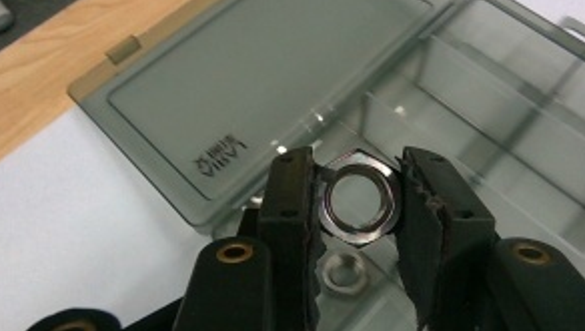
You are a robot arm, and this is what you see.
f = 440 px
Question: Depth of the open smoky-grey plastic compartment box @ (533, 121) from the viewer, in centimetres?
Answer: 20.0 cm from the camera.

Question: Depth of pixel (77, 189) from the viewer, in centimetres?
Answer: 24.1 cm from the camera.

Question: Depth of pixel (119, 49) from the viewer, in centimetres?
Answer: 26.8 cm from the camera.

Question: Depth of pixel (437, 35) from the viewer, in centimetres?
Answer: 23.3 cm from the camera.

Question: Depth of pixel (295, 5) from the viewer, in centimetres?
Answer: 28.1 cm from the camera.

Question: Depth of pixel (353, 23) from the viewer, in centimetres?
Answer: 26.9 cm from the camera.

